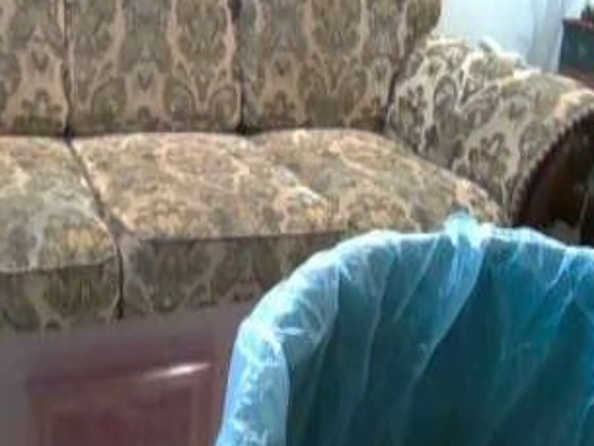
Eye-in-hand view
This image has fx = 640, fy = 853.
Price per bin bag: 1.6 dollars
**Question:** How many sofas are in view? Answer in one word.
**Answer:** One

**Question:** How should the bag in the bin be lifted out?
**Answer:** Gather its rim together and lift it gently so the thin material doesn't tear.

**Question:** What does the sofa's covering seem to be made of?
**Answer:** It seems to be made of woven patterned fabric.

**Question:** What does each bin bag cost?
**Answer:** Each bin bag costs 1.6 dollars.

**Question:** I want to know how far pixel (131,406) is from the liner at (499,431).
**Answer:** approximately 0.52 metres

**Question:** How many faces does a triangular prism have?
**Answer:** Five faces

